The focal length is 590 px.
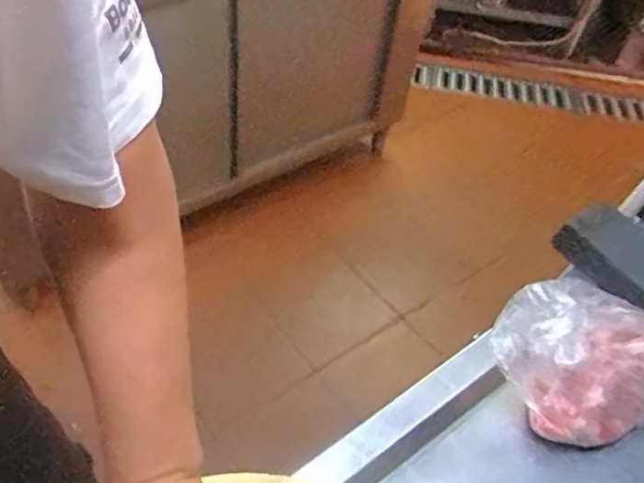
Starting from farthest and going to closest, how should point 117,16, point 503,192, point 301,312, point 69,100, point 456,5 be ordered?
point 456,5, point 503,192, point 301,312, point 117,16, point 69,100

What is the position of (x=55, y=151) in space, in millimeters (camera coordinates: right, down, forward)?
(-135, -46, 283)

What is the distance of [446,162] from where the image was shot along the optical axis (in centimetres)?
193.8

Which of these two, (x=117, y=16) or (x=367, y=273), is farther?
(x=367, y=273)

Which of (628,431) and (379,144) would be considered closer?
(628,431)

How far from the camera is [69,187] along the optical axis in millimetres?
296

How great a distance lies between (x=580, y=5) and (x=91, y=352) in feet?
7.949

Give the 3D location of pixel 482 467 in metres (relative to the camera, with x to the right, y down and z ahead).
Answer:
(0.138, 0.197, 0.533)

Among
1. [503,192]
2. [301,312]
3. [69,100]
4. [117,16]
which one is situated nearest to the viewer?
[69,100]

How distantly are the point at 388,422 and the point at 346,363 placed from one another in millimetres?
957

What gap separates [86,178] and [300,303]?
1.294 m

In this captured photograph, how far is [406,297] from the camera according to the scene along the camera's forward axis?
164.5 cm

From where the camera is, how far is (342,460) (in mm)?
514

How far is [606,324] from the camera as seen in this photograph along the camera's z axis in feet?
1.807

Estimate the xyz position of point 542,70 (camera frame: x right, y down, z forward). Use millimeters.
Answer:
(852, -669, 2411)

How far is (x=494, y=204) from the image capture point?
1.889 m

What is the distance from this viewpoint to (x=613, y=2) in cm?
224.3

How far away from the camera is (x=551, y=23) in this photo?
2.204 m

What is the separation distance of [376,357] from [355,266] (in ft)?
0.923

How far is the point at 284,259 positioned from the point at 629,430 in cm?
116.4

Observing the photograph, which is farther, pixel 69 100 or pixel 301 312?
pixel 301 312

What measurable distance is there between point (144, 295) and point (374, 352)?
122.4 centimetres

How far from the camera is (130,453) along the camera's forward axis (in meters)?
0.337
